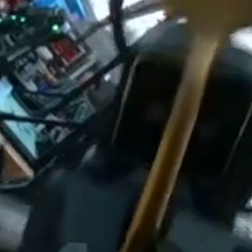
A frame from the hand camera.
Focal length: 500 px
**Question:** Between the surface at (16, 151) and the surface at (242, 76), what's the distance?
[a] 62.4 inches
[b] 135.9 inches
[c] 28.7 inches
[d] 13.2 inches
**Answer:** [a]

**Question:** hey which is further back, the surface at (8, 66) or the surface at (242, 76)
[a] the surface at (242, 76)
[b] the surface at (8, 66)
**Answer:** [b]

**Question:** what depth is the surface at (51, 186) at
[a] 3.1 inches
[b] 6.3 inches
[c] 12.7 inches
[d] 1.6 inches
**Answer:** [b]

**Question:** Estimate how far from the lens the surface at (56, 209) is.
[a] 10.4 inches
[b] 6.1 inches
[c] 3.6 inches
**Answer:** [b]

**Question:** Between the surface at (125, 200) and the surface at (16, 151), what's closest to the camera?
[a] the surface at (125, 200)
[b] the surface at (16, 151)
**Answer:** [a]

**Question:** What's the distance to the surface at (206, 231) from the camera position?
[a] 16.8 inches
[b] 27.5 inches
[c] 10.2 inches
[d] 6.2 inches
**Answer:** [d]

**Question:** Any idea how far the surface at (8, 66) is from the surface at (51, 186)?
[a] 42.6 inches
[b] 103.2 inches
[c] 66.3 inches
[d] 160.8 inches
**Answer:** [c]

**Question:** In the actual world, the surface at (56, 209) is how far from the surface at (125, 200)?
[a] 0.9 inches
[b] 1.5 inches
**Answer:** [a]

